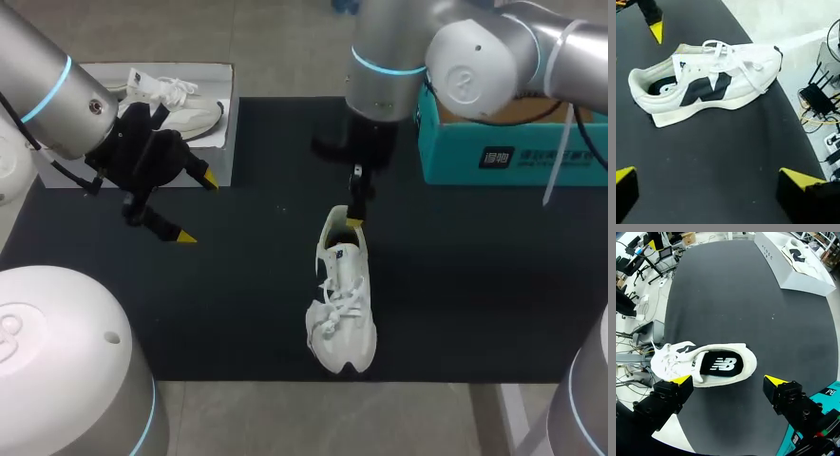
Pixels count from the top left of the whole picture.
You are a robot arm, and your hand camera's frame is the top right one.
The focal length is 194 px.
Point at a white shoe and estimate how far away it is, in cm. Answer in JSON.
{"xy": [710, 76], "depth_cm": 32.0}
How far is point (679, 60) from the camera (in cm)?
30.4
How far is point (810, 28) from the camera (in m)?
1.384
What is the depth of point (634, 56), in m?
0.522
